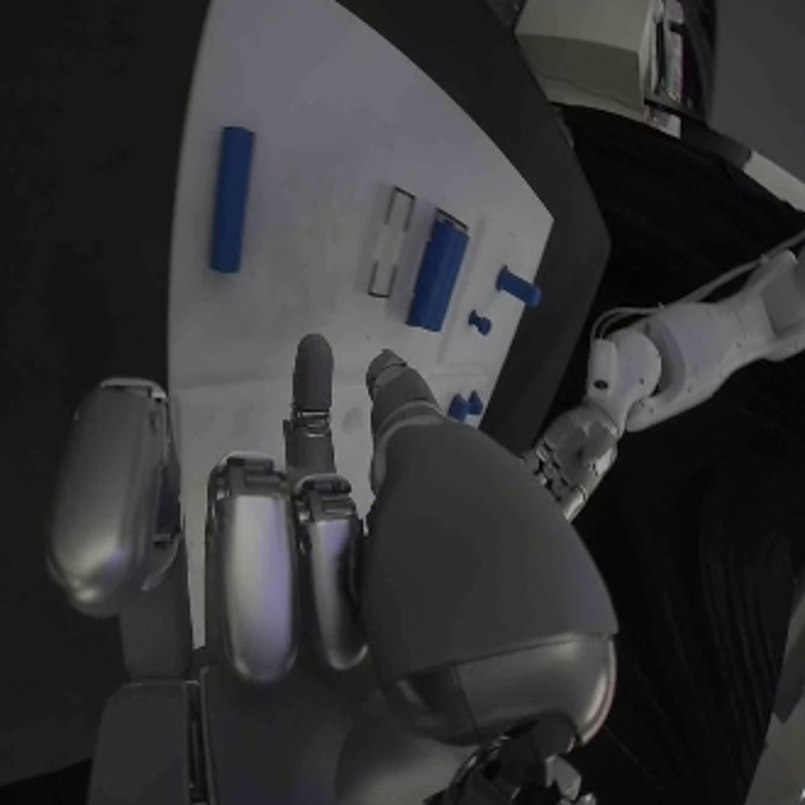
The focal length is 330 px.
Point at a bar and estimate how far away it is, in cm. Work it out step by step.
Location: (232, 193)
Opposite edges: (222, 274), (239, 128)
Span in pixels = sqrt((239 - 222)^2 + (274 - 128)^2) = 147 px
Real span: about 5.2 cm
Depth = focal length * real span / span in pixels = 330 * 5.2 / 147 = 11.7 cm
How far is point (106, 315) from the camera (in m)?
0.119
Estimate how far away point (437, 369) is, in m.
0.307
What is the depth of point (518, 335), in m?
0.406
